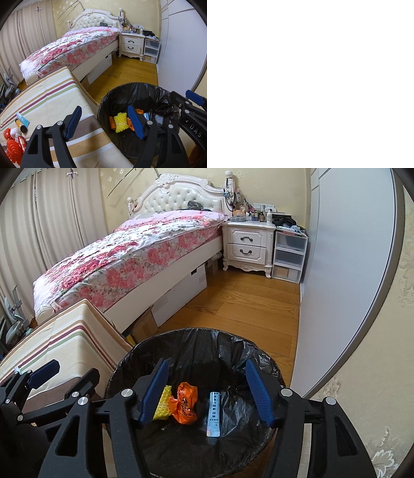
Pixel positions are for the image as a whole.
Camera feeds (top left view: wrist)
Question: please estimate depth for the striped table at column 51, row 95
Give it in cm. Format: JSON
Answer: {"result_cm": 18.6}

Question: Distance from the spot at pixel column 79, row 67 to the striped table at column 51, row 95? Give it in cm. Format: JSON
Answer: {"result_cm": 62.3}

Question: Find the depth of the spot at pixel column 57, row 83. Give it in cm. Format: JSON
Answer: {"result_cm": 22.2}

Question: Which of the spot at pixel column 107, row 60 and the spot at pixel column 79, row 67 is at the greater distance from the camera? Format: JSON
Answer: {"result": "spot at pixel column 107, row 60"}

